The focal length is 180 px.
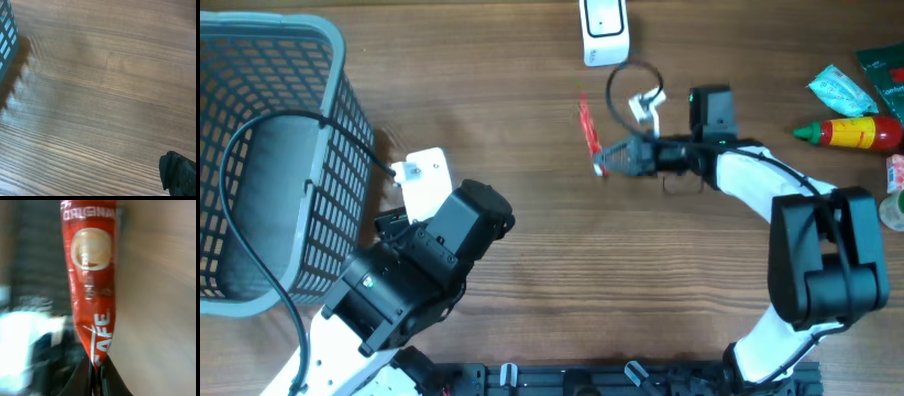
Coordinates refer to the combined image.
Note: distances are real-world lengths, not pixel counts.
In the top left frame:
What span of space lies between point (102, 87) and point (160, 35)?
202 millimetres

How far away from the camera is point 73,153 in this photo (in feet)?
1.11

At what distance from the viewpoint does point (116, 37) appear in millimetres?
434

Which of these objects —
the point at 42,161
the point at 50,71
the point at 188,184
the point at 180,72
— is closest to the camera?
the point at 188,184

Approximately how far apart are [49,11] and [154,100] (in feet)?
1.10

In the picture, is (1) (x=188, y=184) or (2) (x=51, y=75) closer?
(1) (x=188, y=184)

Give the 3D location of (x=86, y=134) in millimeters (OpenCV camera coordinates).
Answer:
(-24, 73, 352)

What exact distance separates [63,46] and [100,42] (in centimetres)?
8.8

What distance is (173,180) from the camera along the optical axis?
0.301ft

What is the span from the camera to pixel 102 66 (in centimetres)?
40.5

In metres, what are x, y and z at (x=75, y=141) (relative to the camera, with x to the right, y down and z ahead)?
(-0.044, 0.085, 0.346)

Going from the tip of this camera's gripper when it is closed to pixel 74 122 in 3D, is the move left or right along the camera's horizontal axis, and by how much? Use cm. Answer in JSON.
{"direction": "left", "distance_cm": 3.9}

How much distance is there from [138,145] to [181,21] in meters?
0.34

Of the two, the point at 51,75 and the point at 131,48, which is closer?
the point at 51,75

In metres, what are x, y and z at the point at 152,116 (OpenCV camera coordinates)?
(0.112, 0.038, 0.379)

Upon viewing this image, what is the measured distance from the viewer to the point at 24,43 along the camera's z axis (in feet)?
1.33

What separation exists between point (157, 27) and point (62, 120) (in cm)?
32.6

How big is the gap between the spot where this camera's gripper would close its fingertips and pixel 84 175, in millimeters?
259

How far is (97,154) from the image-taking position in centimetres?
34.2

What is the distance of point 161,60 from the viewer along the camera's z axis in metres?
0.42

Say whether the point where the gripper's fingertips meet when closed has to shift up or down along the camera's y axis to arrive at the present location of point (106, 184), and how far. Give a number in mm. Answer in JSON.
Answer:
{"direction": "down", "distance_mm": 126}

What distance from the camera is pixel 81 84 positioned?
0.39 m

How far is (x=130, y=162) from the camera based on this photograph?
34.4 cm

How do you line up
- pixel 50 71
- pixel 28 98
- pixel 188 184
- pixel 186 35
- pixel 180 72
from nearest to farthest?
1. pixel 188 184
2. pixel 28 98
3. pixel 50 71
4. pixel 180 72
5. pixel 186 35

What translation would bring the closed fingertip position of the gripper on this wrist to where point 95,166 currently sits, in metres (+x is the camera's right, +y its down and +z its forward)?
(0.004, 0.095, 0.241)

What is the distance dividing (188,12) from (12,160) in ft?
1.79

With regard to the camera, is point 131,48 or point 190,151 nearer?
point 190,151
